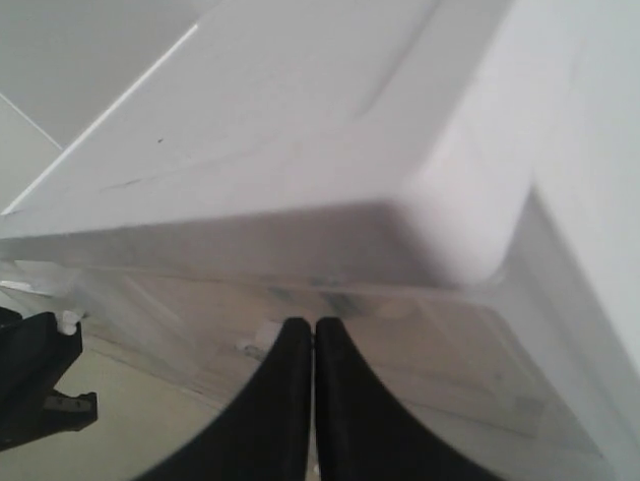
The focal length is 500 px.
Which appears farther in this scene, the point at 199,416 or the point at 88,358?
the point at 88,358

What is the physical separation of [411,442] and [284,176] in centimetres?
4.7

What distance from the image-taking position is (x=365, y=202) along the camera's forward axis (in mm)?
67

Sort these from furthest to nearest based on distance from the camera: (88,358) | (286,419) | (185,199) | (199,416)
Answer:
(88,358) > (199,416) > (185,199) > (286,419)

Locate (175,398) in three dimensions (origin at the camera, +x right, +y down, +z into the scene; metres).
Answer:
(-0.147, 0.160, 0.519)

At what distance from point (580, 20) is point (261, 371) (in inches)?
3.41

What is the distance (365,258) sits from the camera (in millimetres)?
75

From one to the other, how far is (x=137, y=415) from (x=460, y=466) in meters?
0.543

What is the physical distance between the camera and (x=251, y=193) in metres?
0.092

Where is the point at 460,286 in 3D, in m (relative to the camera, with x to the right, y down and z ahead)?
(0.020, 0.006, 0.071)

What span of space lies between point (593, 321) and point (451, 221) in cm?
5.2

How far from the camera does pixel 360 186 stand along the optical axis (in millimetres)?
69

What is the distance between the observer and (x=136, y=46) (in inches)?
20.40

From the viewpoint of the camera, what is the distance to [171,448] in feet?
1.523

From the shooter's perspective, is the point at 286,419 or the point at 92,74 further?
the point at 92,74

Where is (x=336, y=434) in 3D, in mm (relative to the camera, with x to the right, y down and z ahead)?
(2, 27, 72)

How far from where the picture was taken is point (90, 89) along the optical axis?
0.646 metres

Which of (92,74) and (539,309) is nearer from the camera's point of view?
(539,309)

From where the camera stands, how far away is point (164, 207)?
118 millimetres

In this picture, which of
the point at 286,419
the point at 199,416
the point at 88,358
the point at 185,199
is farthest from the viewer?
the point at 88,358

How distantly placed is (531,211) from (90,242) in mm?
129

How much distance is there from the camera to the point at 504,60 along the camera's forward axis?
0.248 ft

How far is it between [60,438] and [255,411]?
644 millimetres
